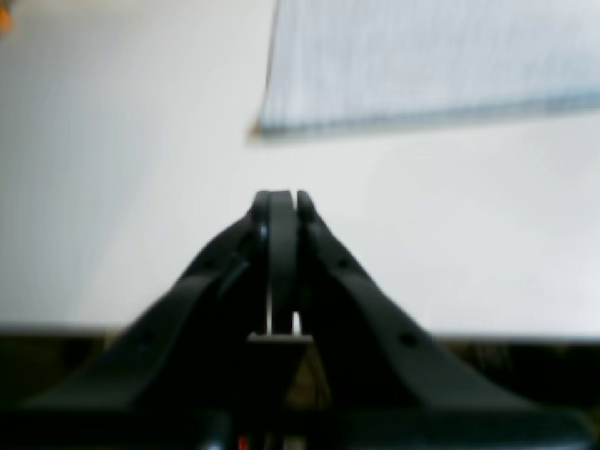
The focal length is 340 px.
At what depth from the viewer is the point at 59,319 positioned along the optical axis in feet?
0.62

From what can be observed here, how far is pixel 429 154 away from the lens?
0.19 meters

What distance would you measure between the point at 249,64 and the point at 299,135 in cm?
8.7

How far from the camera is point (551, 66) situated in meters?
0.20

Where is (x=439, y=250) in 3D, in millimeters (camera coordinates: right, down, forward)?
(65, 12, 163)

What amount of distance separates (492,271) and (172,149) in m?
0.20

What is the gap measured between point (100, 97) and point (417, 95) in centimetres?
25.1

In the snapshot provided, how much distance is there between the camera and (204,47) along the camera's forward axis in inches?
10.98

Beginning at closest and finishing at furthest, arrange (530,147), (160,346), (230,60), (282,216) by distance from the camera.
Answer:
(160,346)
(282,216)
(530,147)
(230,60)

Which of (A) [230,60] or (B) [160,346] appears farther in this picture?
(A) [230,60]

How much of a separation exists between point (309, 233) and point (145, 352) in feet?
0.18

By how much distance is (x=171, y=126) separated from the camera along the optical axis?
9.54 inches

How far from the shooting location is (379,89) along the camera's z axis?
0.21m

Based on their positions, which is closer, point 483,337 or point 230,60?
point 483,337

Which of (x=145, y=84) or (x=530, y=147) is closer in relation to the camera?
(x=530, y=147)

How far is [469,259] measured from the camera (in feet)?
0.52

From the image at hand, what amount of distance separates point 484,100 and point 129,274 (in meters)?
0.22

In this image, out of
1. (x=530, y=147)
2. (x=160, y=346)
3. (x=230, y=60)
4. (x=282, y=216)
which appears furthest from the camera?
(x=230, y=60)

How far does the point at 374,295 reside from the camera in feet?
0.25

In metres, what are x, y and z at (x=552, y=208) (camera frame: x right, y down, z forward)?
(0.116, -0.008, 0.162)

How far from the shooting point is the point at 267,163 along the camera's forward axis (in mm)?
207

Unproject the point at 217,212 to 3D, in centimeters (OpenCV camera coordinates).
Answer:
(-4.9, -0.7, 19.8)

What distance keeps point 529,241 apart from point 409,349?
12.6cm
